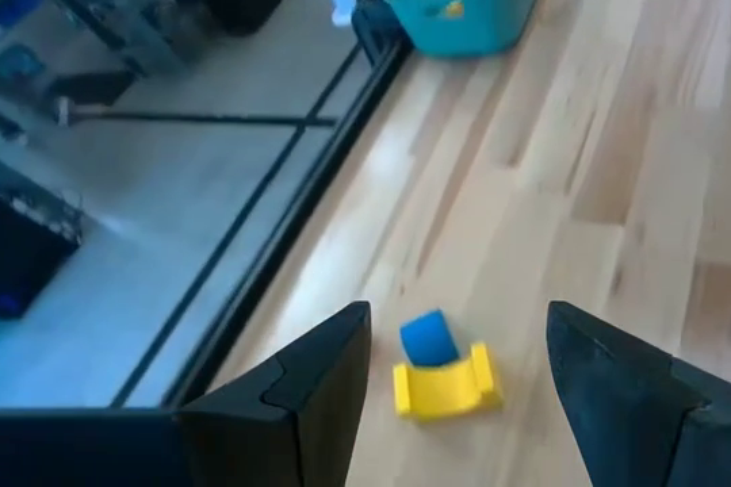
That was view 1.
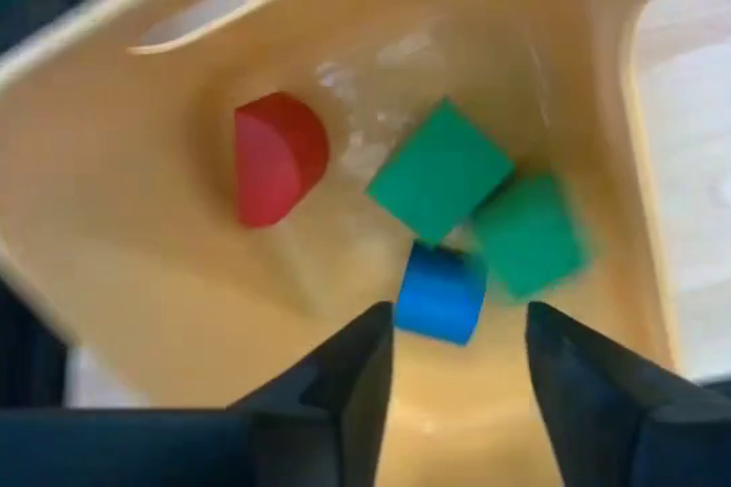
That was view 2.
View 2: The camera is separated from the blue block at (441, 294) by 148 mm.
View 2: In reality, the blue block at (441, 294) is 28 mm wide.
